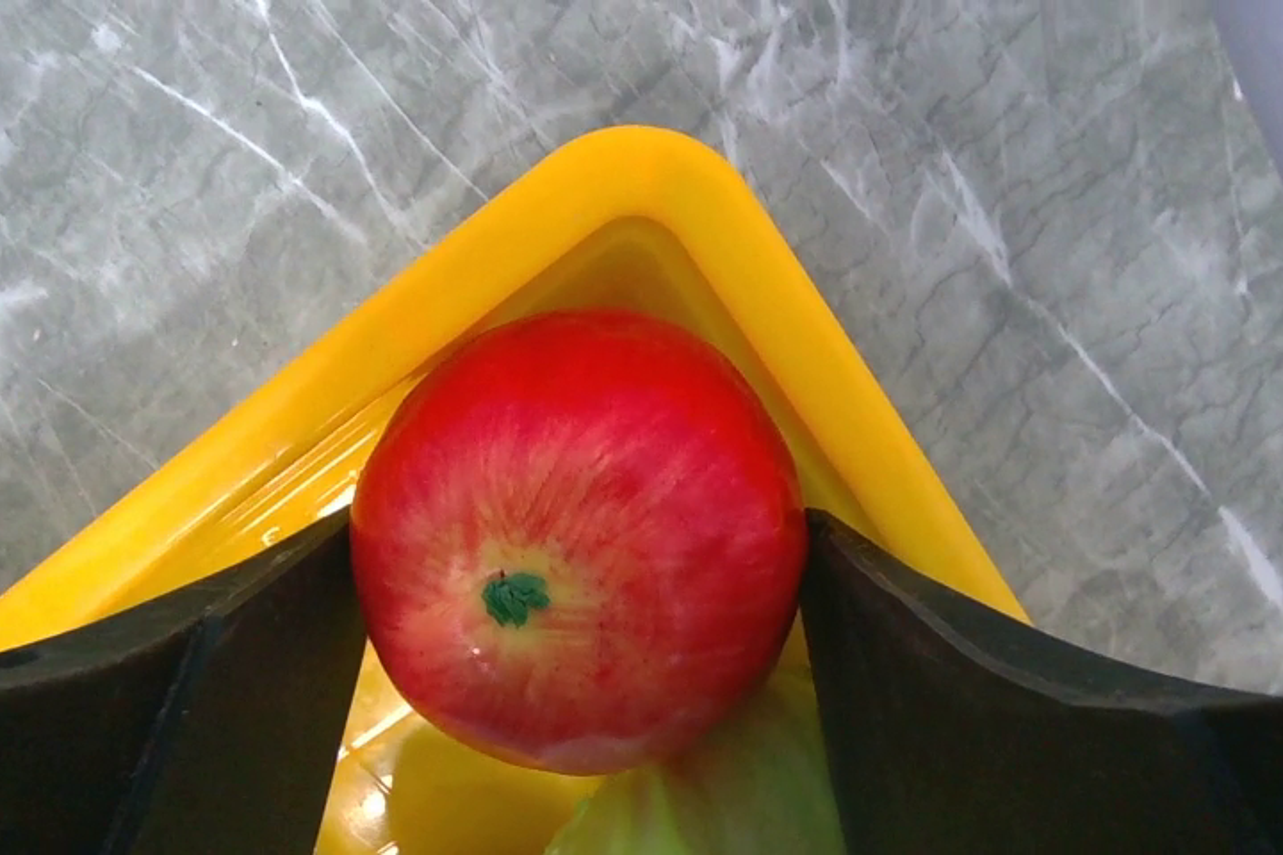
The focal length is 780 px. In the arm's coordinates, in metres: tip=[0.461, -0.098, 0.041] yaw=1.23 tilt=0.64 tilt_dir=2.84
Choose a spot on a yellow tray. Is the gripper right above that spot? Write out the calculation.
Yellow tray: at (631, 223)
Where the gripper would land: (586, 521)
Gap right in the image ≈ 0.009 m
Gap up in the image ≈ 0.055 m
Image right, in the arm's axes = (cos(yaw), sin(yaw)) = (cos(1.23), sin(1.23)) = (0.334, 0.942)
Image up, in the arm's axes = (-sin(yaw), cos(yaw)) = (-0.942, 0.334)
Move = gap right × image right + gap up × image up = 0.009 × (0.334, 0.942) + 0.055 × (-0.942, 0.334) = (-0.049, 0.027) m
New position = tip + move = (0.461, -0.098) + (-0.049, 0.027) = (0.412, -0.071) m
Length of the move = √((-0.049)² + 0.027²) = 0.056 m
Lined up (within 0.02 m)? 0.056 ≥ 0.02, so no
